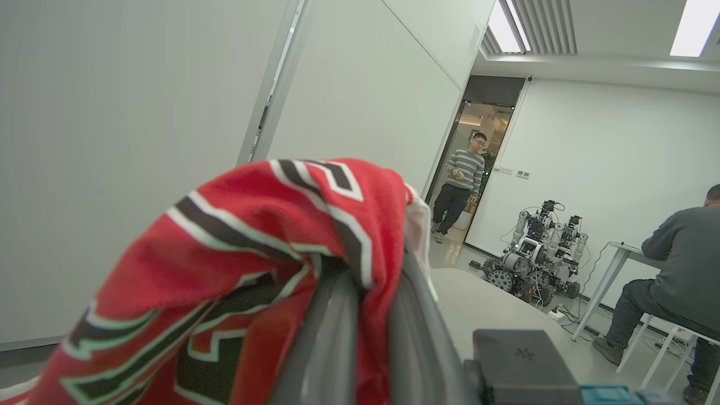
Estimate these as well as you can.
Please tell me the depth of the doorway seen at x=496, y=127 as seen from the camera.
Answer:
4.46 meters
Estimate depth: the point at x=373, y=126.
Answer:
1.14 meters
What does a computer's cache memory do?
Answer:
It keeps frequently used data close to the processor so it can be reached quickly.
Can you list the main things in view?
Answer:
Red cloth, gripper, two people, wheeled robotic machines, table, seat, doorway, ceiling lights.
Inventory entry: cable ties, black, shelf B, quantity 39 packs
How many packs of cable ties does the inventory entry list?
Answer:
The entry lists 39 packs of cable ties.
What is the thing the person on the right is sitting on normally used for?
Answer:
It is a seat, normally used for sitting on.
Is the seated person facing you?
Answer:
No, they're facing away.
